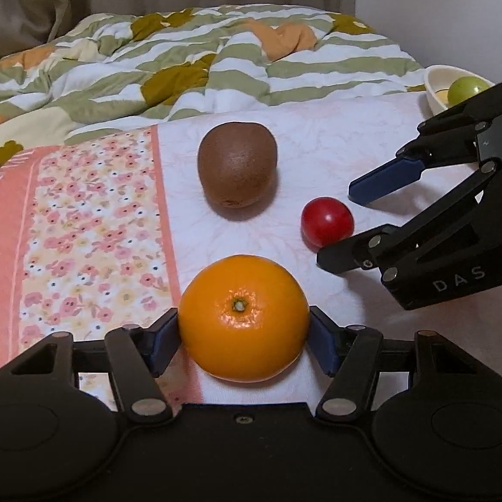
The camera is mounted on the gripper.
Question: Sliding a ruler held flat across the picture from its top edge downward, which of the kiwi or the orange at pixel (243, 313) does the ruler reach first? Answer in JSON.
Answer: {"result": "the kiwi"}

Question: Suppose a depth sensor read the orange at pixel (243, 313) as exactly as far away as the kiwi, and the reading for the kiwi was accurate. Was the reading for the orange at pixel (243, 313) too high or too low? Answer in JSON.
Answer: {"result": "too high"}

